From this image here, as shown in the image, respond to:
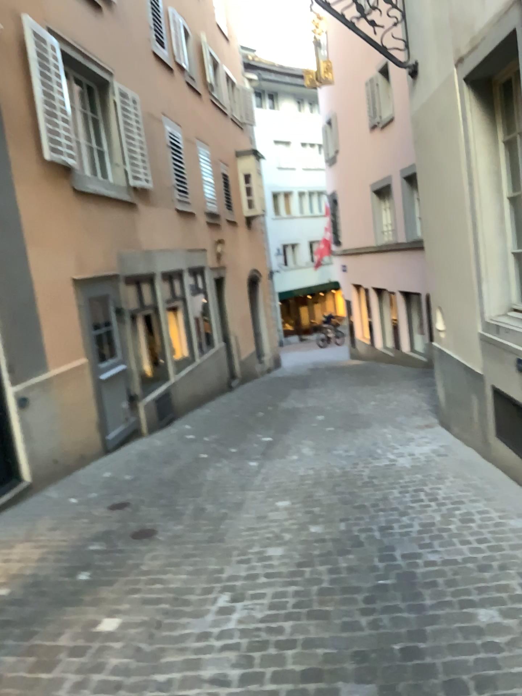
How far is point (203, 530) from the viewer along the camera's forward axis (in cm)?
387

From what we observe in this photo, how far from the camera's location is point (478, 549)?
3012 mm

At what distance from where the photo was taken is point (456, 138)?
4273 mm

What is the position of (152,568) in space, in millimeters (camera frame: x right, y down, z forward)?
(-615, 1303, 3322)

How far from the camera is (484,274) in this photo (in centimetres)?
430

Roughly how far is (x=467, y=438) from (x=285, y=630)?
301 cm

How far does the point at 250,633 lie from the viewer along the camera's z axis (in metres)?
2.48

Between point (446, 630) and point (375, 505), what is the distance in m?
1.61

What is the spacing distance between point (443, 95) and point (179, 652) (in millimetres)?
4127

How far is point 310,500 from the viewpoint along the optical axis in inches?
167

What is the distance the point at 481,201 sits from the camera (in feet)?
13.9

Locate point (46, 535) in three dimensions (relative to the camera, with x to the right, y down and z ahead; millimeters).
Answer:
(-1475, 1348, 4012)

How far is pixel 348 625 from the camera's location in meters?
2.44

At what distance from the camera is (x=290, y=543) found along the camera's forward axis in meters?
3.43

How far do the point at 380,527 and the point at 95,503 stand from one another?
2.38 metres

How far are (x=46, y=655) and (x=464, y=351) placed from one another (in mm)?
3642

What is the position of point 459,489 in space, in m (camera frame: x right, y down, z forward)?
(1.37, 1.02, 3.98)
